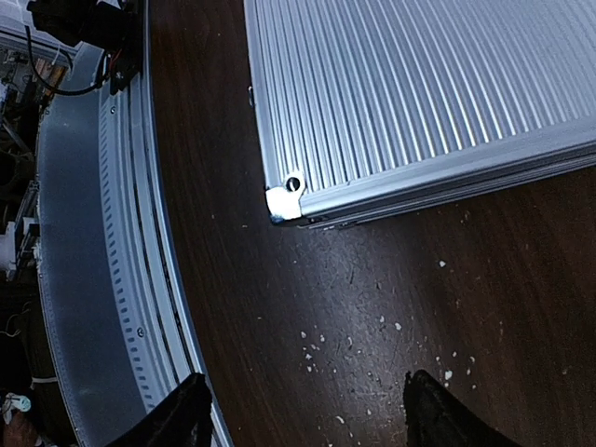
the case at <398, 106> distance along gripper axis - 0.052 m
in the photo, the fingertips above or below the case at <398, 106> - below
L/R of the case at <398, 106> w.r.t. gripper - right
